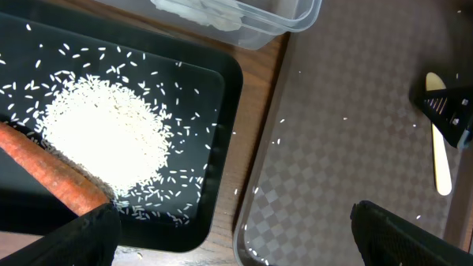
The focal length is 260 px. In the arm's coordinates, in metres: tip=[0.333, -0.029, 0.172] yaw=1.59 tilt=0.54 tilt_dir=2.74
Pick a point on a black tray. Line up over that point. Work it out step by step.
Black tray: at (22, 210)
Going straight down, the gripper lands at: (193, 162)
Error right in the image ≈ -0.155 m
Error up in the image ≈ -0.042 m
Image right, in the arm's axes = (cos(yaw), sin(yaw)) = (cos(1.59), sin(1.59)) = (-0.019, 1.000)
Image up, in the arm's axes = (-sin(yaw), cos(yaw)) = (-1.000, -0.019)
Move = error right · image right + error up · image up = -0.155 · (-0.019, 1.000) + (-0.042) · (-1.000, -0.019) = (0.045, -0.154) m
New position = tip + move = (0.333, -0.029) + (0.045, -0.154) = (0.378, -0.183) m
Distance to move = √(0.045² + (-0.154)²) = 0.160 m
Lined up before the move (within 0.02 m)? 0.160 ≥ 0.02, so no
